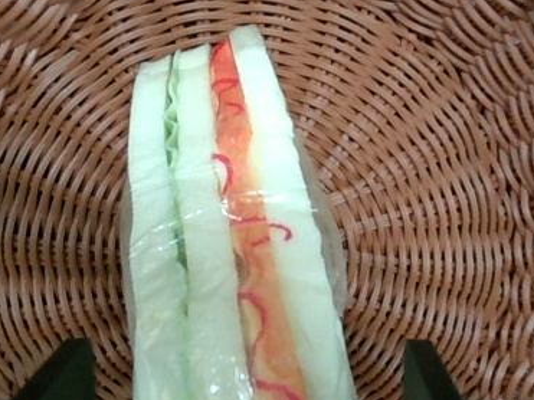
### Quick one: in the hand's frame, is the reddish-brown wicker basket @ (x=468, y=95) up or down from the tool line, and how far? Use a full sentence.
Seen from the wrist camera, the reddish-brown wicker basket sits off the gripper axis vertically, at 0.073 metres up.

### What forward distance along the gripper's pointing direction separates the fingertips from the reddish-brown wicker basket? Use a full sentence.
Moving straight along its axis, the tool tip reaches the level of the reddish-brown wicker basket after 0.074 metres.

### I need to line up with the reddish-brown wicker basket. How far sideways? Use a full sentence.
Measured sideways from the fingers, the position of the reddish-brown wicker basket is 0.083 metres to the right.

